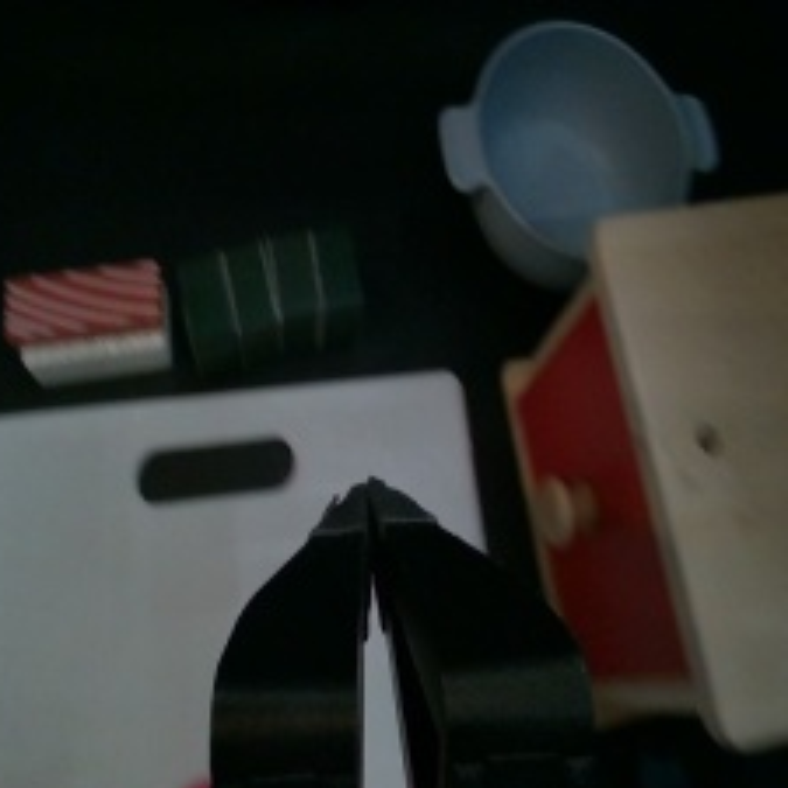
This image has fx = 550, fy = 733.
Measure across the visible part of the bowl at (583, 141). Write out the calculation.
Actual size ≈ 13.2 cm
Opposite edges: (485, 230), (649, 67)
Size in the image = sqrt((649 - 485)^2 + (230 - 67)^2) = 231 px
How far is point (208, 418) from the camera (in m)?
0.304
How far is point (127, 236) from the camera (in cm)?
32.8
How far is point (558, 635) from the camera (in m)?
0.075
